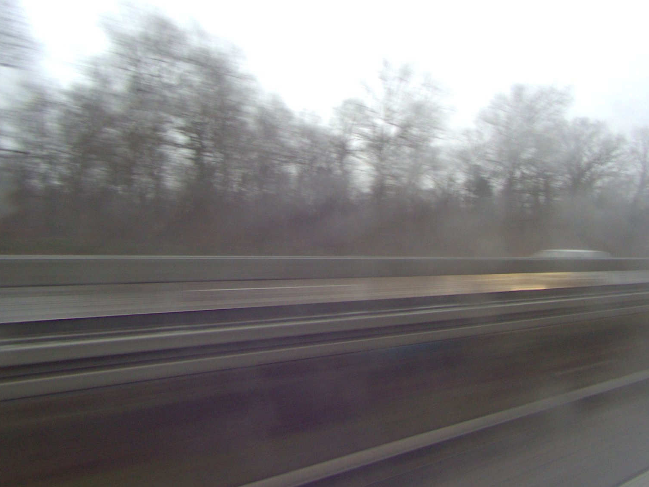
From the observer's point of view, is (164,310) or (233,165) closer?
(164,310)

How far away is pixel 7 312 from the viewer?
8.85ft

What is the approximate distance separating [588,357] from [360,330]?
3.25 metres

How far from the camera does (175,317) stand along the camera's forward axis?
3.43 m

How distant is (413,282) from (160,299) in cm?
276

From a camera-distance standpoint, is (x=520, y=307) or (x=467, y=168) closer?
(x=520, y=307)

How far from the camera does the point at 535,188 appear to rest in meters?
49.1

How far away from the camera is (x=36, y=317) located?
3.13 m

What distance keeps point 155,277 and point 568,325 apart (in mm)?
7128

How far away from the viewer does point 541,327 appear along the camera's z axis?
716 cm

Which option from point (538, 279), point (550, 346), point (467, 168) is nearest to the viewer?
point (550, 346)

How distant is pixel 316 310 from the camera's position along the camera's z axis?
4.03 m

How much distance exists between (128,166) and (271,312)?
30.3 m

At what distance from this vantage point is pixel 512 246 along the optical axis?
168 ft

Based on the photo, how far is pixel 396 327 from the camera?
13.6 ft

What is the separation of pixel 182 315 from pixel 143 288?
44cm

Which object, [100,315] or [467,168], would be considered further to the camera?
[467,168]

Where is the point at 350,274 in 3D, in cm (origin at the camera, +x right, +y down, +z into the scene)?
(24, 28, 402)

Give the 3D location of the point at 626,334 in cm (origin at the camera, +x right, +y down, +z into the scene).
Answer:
(457, 132, 662)

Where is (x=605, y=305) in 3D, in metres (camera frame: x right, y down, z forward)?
(4.00, 0.85, 6.20)

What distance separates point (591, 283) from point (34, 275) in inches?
314

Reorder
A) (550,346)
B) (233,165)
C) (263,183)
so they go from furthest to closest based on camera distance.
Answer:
1. (263,183)
2. (233,165)
3. (550,346)

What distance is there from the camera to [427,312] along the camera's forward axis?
14.1 feet
